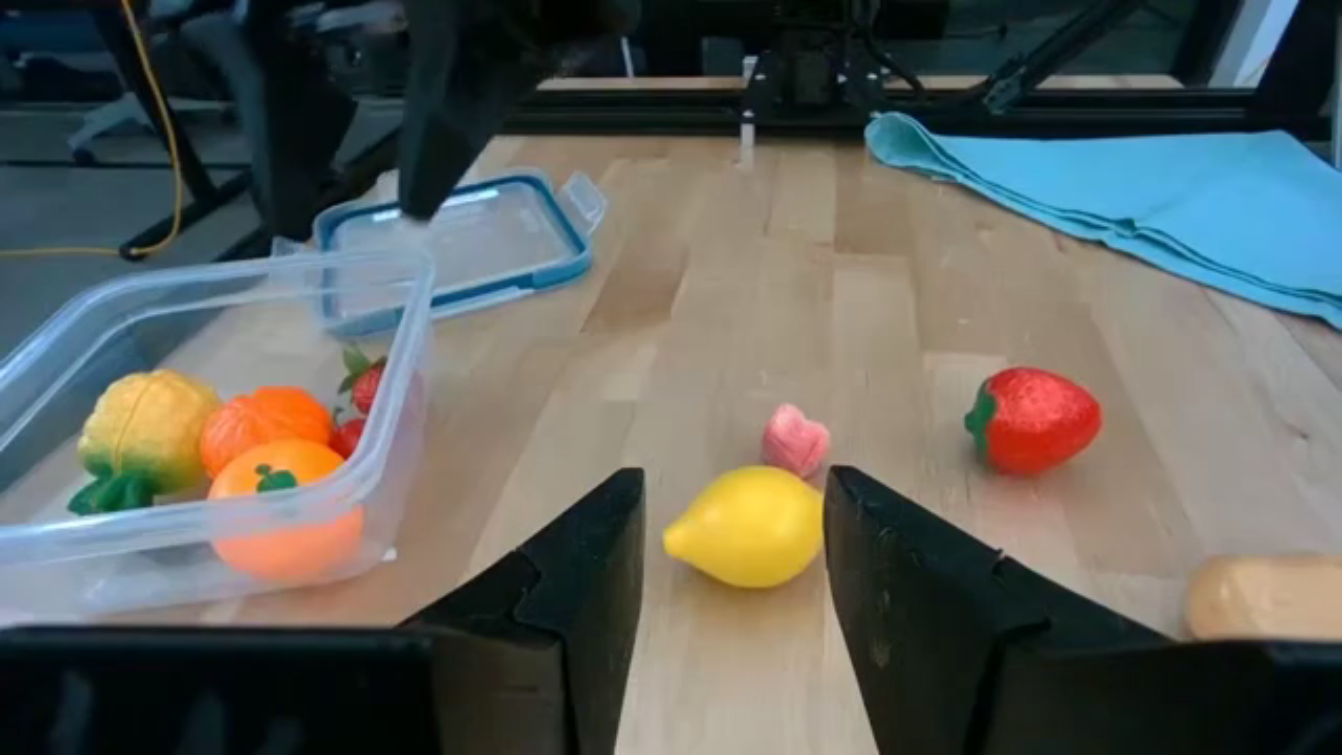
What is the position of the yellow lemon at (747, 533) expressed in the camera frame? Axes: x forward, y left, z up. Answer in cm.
23.4, -2.4, -5.1
